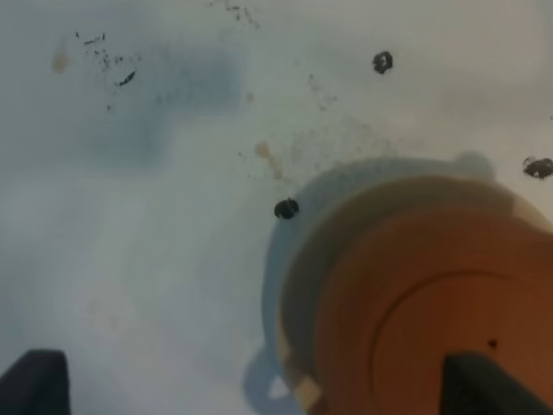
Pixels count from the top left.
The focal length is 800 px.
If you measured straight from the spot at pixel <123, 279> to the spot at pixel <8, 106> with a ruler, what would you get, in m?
0.076 m.

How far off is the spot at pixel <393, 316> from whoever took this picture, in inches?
9.2 in.

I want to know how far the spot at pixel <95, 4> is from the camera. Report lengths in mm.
282 mm.

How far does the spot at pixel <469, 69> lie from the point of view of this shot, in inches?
11.3 in.

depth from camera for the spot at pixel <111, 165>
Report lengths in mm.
288 mm.

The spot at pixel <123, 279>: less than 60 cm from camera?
Yes.

